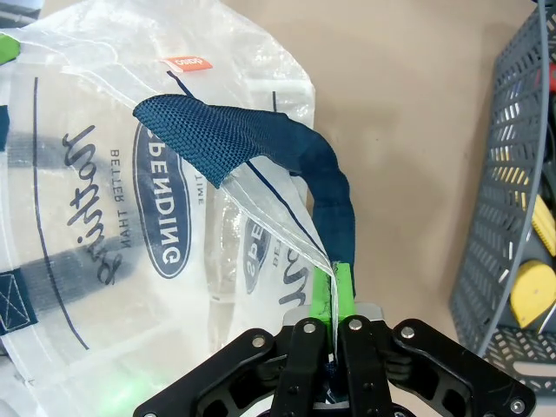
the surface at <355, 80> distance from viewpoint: 22 cm
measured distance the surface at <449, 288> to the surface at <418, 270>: 3 cm
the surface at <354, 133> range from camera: 23 cm
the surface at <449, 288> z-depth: 22 cm
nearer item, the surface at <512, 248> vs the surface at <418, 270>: the surface at <512, 248>
